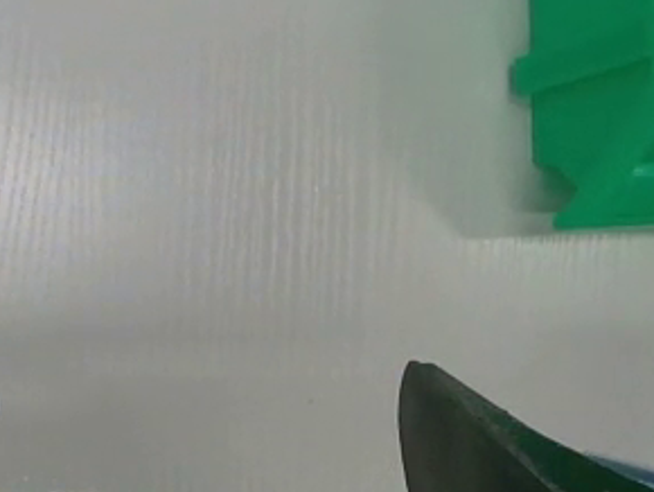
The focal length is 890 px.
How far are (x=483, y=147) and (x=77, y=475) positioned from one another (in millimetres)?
184

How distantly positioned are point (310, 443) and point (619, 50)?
15.9cm

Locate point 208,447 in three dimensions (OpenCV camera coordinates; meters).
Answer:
(-0.039, 0.067, 0.289)

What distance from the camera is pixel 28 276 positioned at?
0.882 ft

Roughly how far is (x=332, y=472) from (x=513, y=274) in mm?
99

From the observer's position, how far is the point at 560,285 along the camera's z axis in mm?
343

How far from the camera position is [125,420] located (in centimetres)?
27.9

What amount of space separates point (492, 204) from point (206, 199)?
0.108 m

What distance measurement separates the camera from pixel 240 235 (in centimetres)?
29.6

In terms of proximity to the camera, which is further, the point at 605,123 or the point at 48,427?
the point at 605,123

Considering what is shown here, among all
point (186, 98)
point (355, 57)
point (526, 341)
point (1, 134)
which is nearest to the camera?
point (1, 134)

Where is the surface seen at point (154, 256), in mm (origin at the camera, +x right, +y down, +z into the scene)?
(-56, 3, 284)

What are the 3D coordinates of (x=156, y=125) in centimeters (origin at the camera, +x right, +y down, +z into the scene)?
(-5.6, -3.9, 28.6)

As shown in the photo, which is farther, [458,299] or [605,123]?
[458,299]

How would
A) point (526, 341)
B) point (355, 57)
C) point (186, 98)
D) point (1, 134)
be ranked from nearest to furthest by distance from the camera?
1. point (1, 134)
2. point (186, 98)
3. point (355, 57)
4. point (526, 341)

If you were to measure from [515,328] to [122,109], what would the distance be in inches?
6.42

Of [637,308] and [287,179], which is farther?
[637,308]

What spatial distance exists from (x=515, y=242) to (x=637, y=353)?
2.72 inches

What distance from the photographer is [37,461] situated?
268mm

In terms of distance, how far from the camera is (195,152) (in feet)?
0.954

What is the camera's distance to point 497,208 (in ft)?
1.096

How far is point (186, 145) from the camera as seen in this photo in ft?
0.950

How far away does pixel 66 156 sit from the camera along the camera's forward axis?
0.275m
